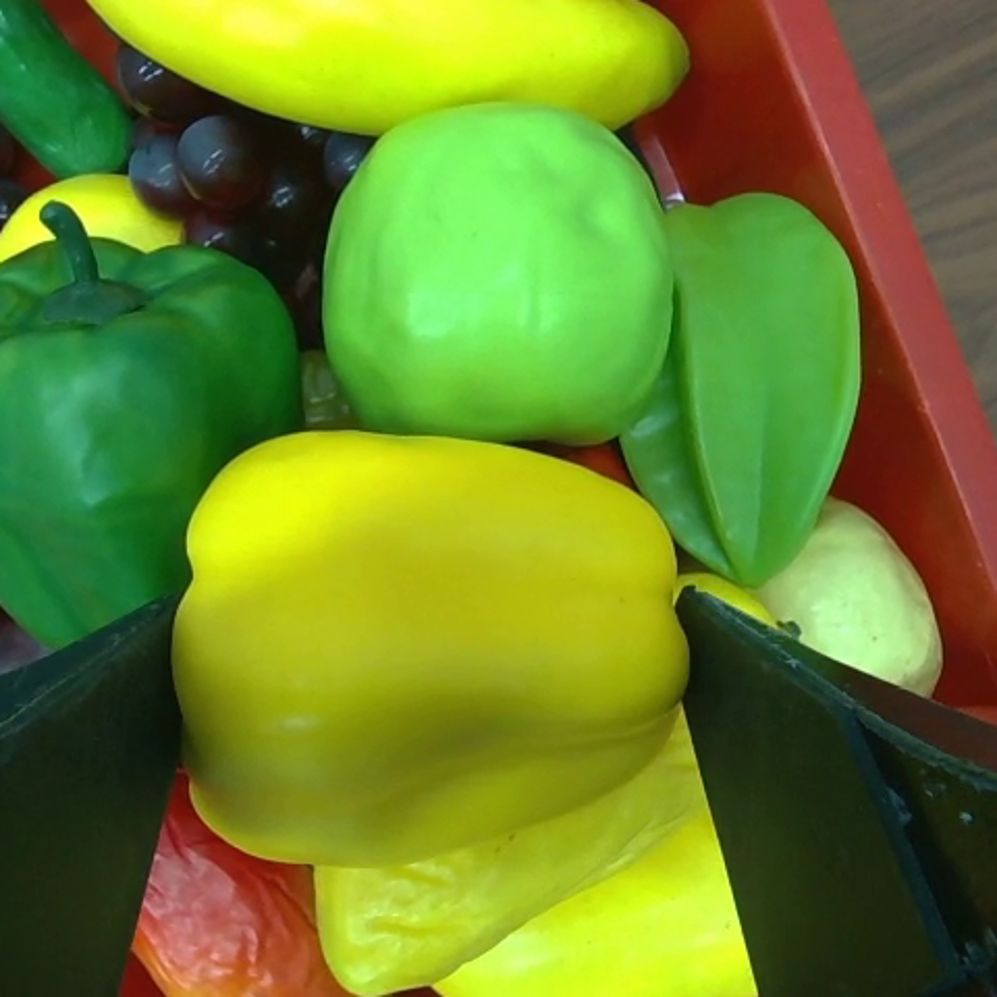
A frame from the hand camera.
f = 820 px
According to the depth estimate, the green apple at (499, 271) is 14.8 cm from the camera.
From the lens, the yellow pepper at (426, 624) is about 11.9 cm away.
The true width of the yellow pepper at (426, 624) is 8.2 cm.
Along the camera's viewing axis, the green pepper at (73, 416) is 14.1 cm out.
